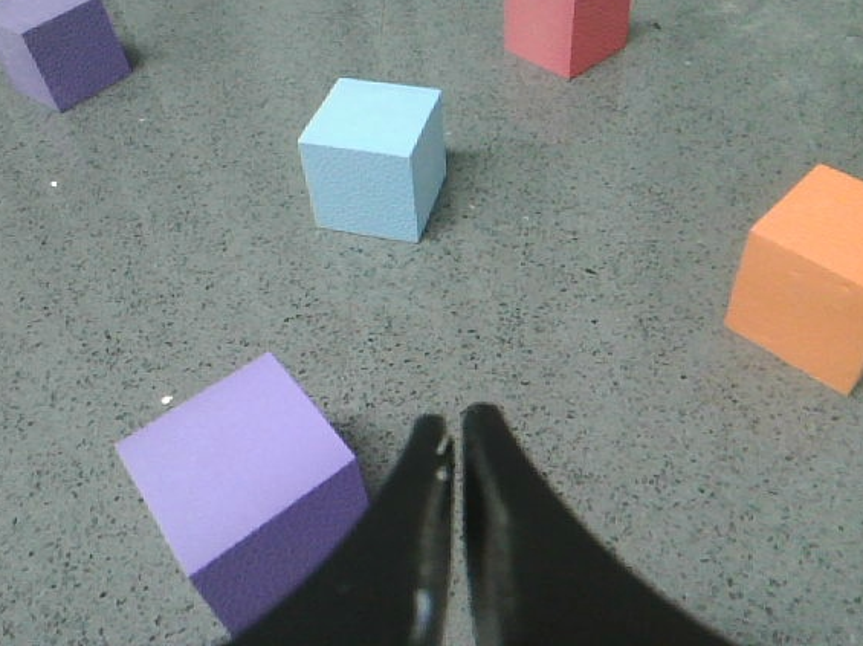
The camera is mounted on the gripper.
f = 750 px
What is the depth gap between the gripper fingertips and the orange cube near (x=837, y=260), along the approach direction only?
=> Still 182 mm.
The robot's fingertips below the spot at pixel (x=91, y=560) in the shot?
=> No.
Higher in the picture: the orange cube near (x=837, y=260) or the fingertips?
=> In the picture, the orange cube near (x=837, y=260) appears higher than the fingertips.
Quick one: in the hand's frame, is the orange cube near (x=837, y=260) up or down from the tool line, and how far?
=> Move 33 mm down.
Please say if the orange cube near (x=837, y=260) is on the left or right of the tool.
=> The orange cube near (x=837, y=260)? right.
